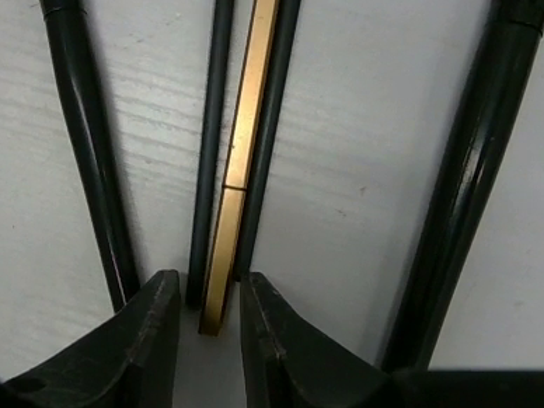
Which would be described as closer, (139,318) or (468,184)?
(139,318)

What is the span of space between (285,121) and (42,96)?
6.8 centimetres

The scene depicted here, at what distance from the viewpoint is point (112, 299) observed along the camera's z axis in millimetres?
145

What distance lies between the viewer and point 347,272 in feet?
0.50

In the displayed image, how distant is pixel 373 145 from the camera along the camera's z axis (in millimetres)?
154

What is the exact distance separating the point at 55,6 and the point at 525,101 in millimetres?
129

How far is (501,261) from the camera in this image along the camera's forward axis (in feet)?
0.51

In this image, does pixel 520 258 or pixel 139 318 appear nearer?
pixel 139 318

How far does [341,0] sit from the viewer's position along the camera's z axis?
154 mm

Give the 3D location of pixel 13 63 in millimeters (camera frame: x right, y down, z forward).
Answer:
(-73, -40, 148)

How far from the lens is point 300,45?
0.15m

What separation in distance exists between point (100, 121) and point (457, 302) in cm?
10.8

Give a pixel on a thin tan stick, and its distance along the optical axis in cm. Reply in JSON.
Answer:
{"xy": [248, 86], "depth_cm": 14.9}

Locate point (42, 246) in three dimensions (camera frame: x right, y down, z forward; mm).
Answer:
(-64, 12, 148)

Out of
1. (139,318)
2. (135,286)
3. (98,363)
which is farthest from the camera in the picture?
(135,286)

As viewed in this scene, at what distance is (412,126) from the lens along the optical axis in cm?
15.4

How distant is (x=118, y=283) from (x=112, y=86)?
5.4 cm

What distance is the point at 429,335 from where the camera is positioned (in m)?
0.15
